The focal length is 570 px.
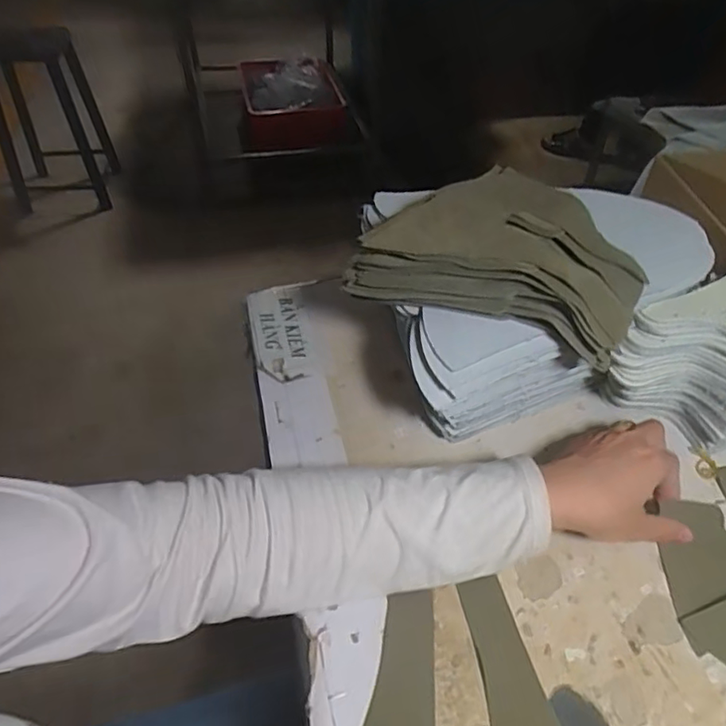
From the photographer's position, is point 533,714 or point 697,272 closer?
point 533,714

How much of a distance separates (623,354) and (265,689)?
452mm

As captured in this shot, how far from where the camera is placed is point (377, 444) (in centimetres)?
46.3

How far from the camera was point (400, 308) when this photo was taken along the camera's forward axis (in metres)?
0.421

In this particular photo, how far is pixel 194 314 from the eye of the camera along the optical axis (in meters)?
1.879

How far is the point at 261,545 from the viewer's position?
354 mm

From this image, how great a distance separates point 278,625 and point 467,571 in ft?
1.028

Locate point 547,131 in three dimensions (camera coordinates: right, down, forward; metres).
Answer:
(0.823, -1.032, 2.425)

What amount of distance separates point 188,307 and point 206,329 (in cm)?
11.9

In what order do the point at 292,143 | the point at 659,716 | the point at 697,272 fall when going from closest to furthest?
the point at 659,716 → the point at 697,272 → the point at 292,143

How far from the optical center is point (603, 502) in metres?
0.361

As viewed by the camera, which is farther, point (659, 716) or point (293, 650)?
point (293, 650)

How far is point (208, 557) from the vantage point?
13.74 inches

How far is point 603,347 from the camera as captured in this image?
1.206ft

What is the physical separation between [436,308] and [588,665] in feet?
0.804

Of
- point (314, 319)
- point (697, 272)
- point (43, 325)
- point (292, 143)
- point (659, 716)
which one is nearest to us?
point (659, 716)

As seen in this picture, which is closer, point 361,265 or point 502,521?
point 502,521

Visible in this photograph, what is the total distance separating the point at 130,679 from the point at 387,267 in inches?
18.48

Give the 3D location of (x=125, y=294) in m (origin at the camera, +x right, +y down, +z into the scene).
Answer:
(-0.781, -0.231, 1.959)

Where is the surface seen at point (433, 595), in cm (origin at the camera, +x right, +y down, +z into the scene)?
(4.7, 14.9, 37.6)

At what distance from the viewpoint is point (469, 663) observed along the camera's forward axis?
35.5 cm

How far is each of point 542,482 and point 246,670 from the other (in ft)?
1.272

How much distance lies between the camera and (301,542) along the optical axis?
356mm
